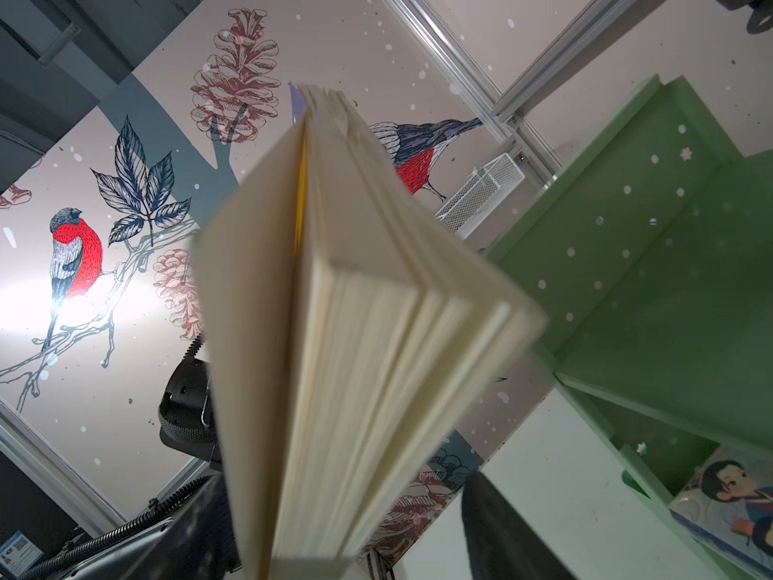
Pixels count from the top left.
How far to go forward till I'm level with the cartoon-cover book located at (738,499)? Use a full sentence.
Along the gripper's pointing direction, the cartoon-cover book located at (738,499) lies ahead of the fingertips by 0.069 m.

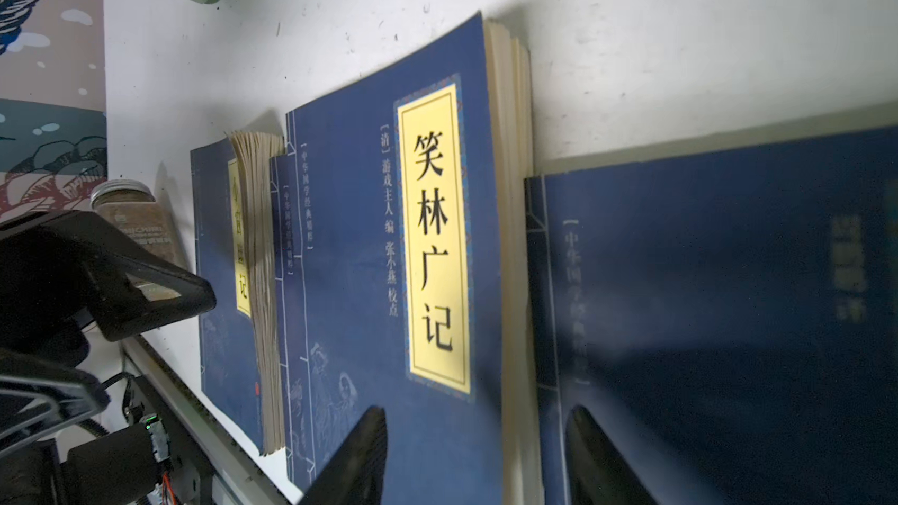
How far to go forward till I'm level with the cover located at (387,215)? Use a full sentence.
Along the gripper's pointing direction, the cover located at (387,215) lies ahead of the fingertips by 0.062 m.

